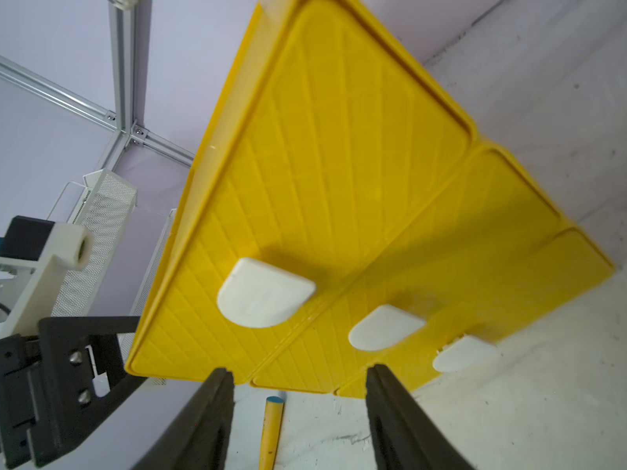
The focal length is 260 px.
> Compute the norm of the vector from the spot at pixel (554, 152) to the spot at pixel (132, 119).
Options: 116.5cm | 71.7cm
71.7cm
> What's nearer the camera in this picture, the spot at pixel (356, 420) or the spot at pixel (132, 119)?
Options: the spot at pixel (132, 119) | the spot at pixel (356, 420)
the spot at pixel (356, 420)
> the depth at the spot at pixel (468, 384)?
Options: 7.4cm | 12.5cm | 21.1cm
21.1cm
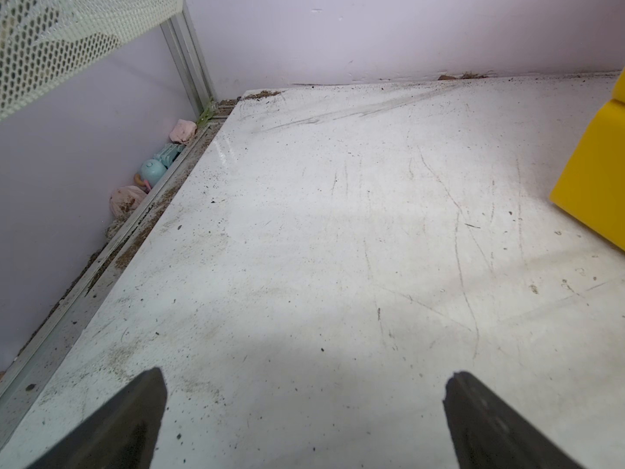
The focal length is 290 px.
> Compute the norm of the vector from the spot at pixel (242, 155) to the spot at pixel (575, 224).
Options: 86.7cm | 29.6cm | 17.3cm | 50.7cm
29.6cm
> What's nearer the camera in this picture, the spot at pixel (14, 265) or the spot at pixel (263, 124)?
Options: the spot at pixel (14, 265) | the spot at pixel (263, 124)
the spot at pixel (14, 265)
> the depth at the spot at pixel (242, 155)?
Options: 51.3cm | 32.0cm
32.0cm
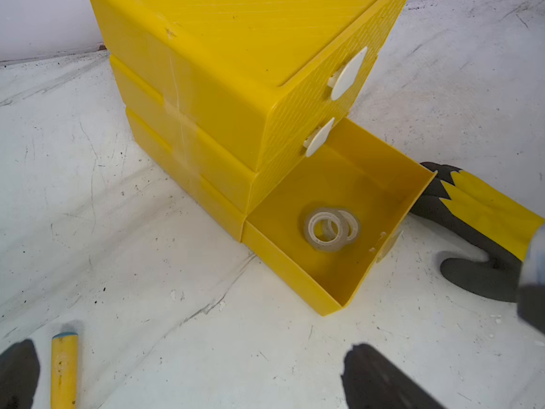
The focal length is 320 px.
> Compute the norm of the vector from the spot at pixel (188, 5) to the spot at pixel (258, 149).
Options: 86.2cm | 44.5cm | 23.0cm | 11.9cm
11.9cm
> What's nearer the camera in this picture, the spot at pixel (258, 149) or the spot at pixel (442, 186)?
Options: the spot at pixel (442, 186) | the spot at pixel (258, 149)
the spot at pixel (258, 149)
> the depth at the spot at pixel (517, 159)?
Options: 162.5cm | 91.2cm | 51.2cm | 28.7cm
51.2cm
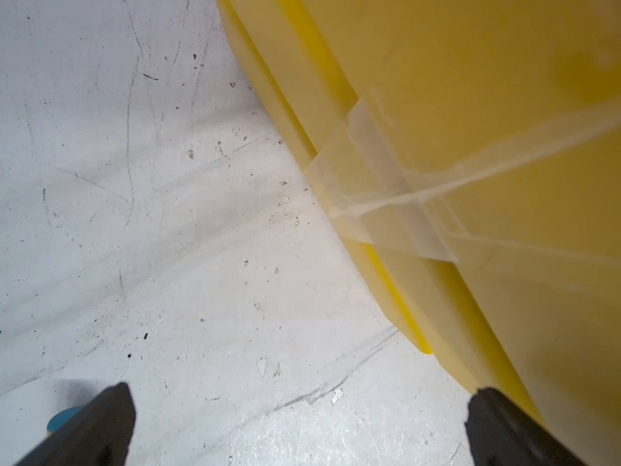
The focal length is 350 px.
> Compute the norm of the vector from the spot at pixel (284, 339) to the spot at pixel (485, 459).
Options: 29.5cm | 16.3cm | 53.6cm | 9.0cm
16.3cm
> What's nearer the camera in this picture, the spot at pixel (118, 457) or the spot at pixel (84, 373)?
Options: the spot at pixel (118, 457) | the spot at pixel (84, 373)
the spot at pixel (118, 457)
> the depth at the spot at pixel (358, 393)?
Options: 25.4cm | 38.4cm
25.4cm
